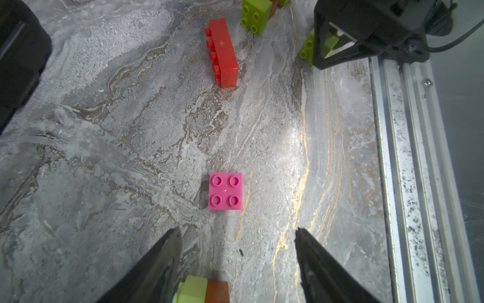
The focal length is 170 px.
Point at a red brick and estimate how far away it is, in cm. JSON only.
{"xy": [223, 49], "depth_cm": 17.5}
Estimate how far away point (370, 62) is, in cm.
23.1
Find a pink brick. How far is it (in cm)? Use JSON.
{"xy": [226, 192], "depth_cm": 15.4}
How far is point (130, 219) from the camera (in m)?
0.158
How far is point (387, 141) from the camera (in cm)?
20.5
